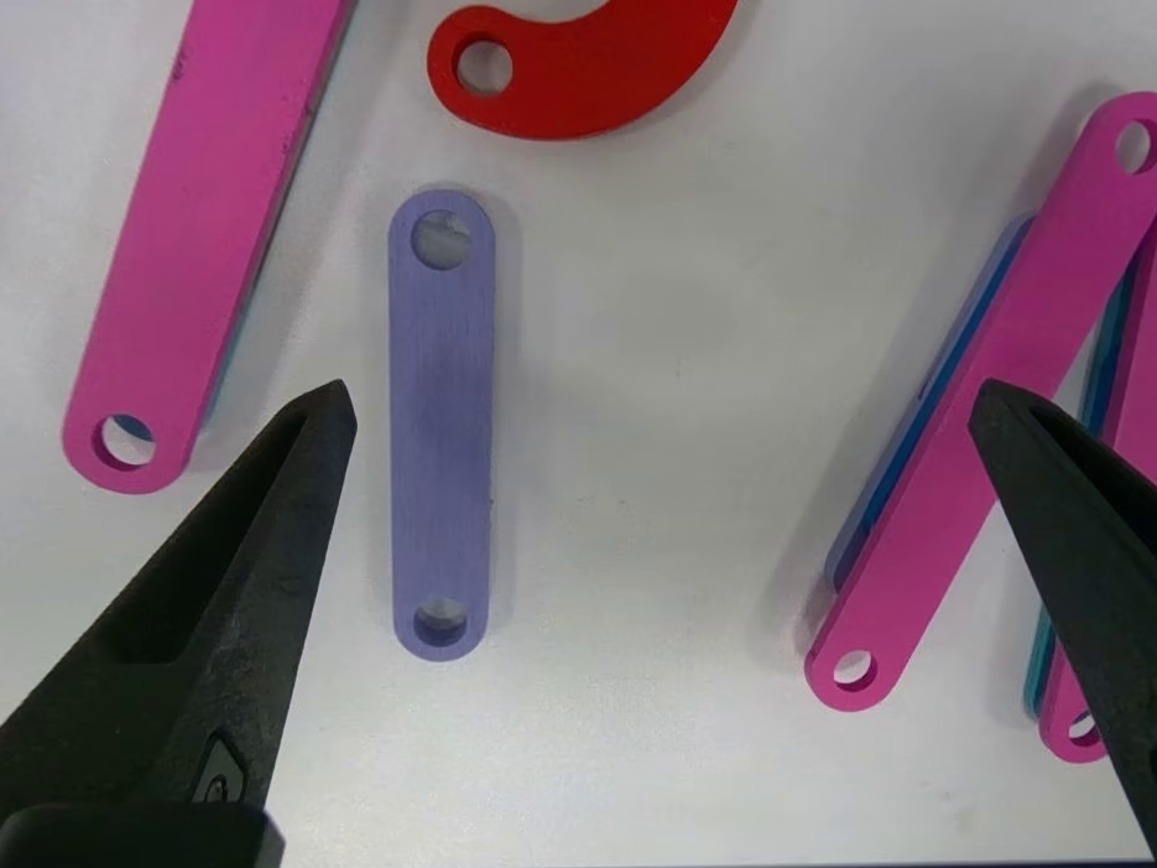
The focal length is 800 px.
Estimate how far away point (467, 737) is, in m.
0.17
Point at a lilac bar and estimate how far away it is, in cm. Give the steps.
Position in the image: (439, 420)
Edges: (441, 188), (446, 660)
Apparent size = √((446 − 441)² + (660 − 188)²) = 472 px
Physical size ≈ 8.7 cm
Distance = focal length × physical size / apparent size = 800 × 8.7 / 472 = 14.7 cm
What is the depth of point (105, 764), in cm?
6.3
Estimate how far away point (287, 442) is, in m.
0.10
